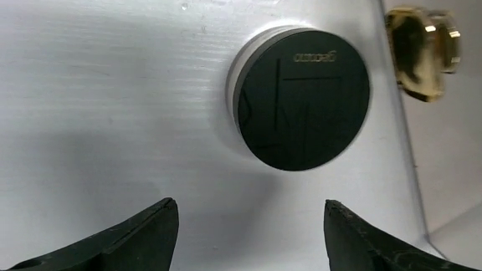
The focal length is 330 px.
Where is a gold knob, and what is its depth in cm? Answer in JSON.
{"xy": [424, 37], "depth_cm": 12.0}
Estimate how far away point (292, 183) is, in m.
0.190
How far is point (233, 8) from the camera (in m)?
0.140
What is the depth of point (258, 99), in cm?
13.4
